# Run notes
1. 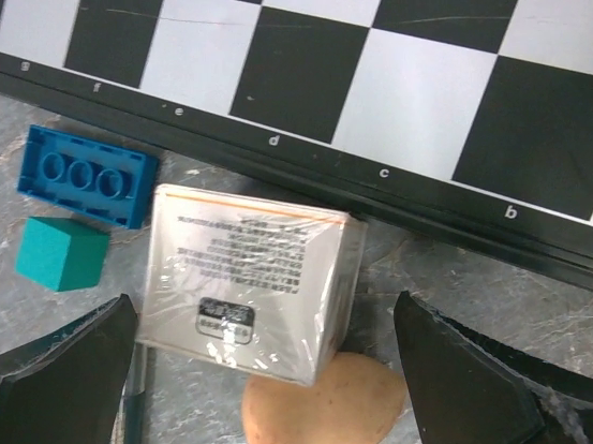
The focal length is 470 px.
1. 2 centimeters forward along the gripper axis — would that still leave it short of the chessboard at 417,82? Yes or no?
yes
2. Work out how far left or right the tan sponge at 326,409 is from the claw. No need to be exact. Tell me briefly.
Something like 2 centimeters right.
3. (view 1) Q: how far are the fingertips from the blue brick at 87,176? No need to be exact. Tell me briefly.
roughly 11 centimeters
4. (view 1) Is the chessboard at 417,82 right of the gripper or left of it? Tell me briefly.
Right!
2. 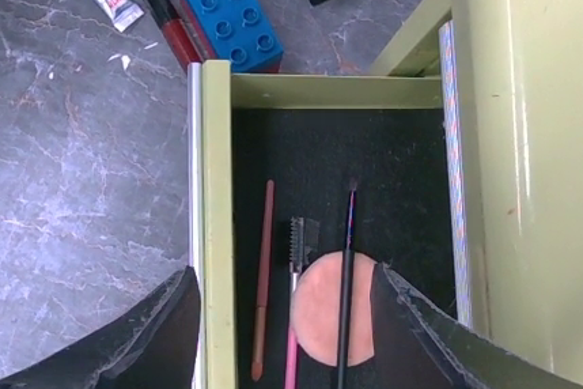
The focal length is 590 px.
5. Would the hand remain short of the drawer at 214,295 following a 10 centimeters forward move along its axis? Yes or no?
no
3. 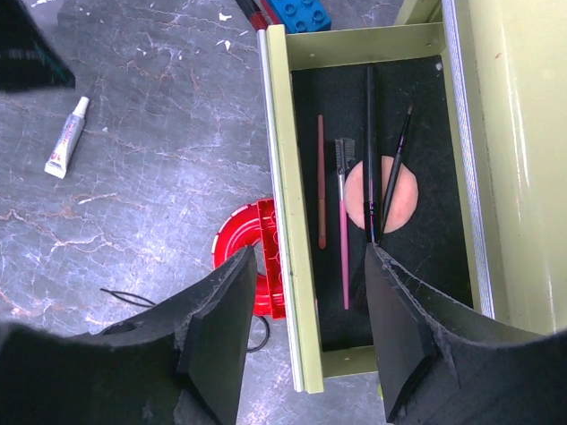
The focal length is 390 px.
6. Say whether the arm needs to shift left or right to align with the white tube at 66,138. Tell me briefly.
left
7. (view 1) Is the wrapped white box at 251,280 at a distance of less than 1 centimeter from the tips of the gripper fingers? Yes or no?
no
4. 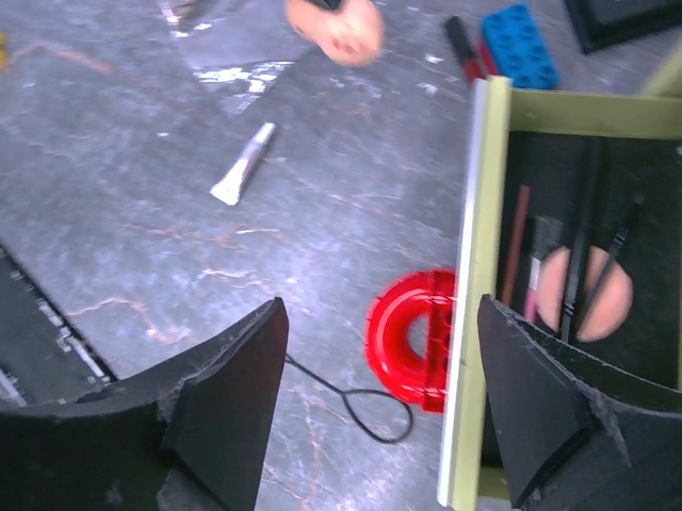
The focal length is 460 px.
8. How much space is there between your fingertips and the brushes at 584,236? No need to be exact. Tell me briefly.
I'd put it at 19 centimeters.
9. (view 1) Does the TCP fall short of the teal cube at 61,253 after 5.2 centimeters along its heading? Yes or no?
no
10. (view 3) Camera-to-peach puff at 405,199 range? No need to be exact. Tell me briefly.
Estimated at 30 centimeters.
